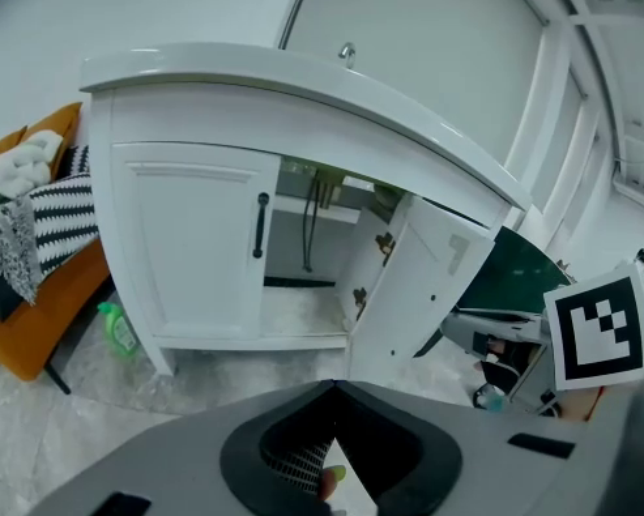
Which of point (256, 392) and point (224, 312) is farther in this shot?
point (256, 392)

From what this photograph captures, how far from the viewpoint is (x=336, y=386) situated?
0.292 ft

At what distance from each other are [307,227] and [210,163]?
540mm

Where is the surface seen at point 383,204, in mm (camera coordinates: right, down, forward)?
(178, -160, 559)

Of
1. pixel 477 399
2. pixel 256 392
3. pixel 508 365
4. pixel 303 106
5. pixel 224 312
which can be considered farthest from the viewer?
pixel 477 399

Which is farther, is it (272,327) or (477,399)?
(477,399)

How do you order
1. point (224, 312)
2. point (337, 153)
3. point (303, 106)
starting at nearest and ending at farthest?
point (303, 106), point (337, 153), point (224, 312)

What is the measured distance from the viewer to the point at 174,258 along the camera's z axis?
1.124ft

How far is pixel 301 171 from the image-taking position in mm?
712

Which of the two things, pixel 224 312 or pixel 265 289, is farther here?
pixel 265 289

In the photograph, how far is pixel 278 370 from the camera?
623 mm

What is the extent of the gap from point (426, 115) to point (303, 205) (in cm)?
56.7

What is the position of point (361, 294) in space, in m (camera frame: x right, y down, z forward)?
(0.111, 0.103, 0.543)

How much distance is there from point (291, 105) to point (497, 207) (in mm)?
562

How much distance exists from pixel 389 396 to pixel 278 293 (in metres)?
0.64

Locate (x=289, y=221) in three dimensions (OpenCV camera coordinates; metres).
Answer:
(-0.132, -0.149, 0.794)

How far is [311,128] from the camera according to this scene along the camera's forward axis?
289 millimetres

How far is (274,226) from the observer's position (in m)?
0.80

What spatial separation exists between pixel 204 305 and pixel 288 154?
0.36 meters

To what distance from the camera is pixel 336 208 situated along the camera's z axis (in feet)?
2.60

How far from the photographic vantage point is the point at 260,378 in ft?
1.91

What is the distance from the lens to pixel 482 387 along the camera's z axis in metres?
0.63

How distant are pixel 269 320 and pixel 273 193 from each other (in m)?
0.39
